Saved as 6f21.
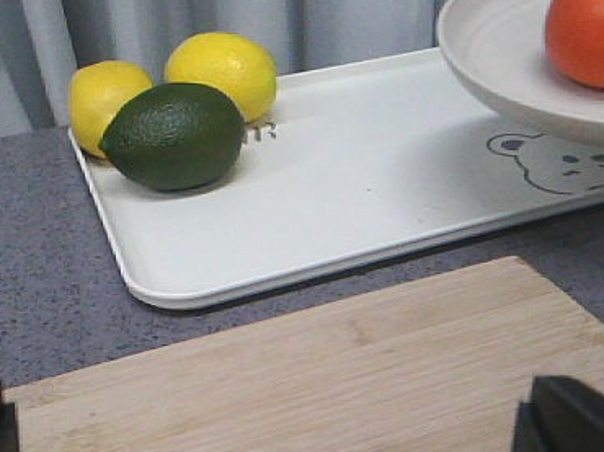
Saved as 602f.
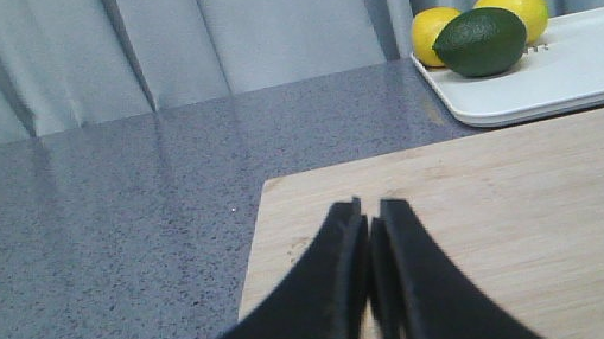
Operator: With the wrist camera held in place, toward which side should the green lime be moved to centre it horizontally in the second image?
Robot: left
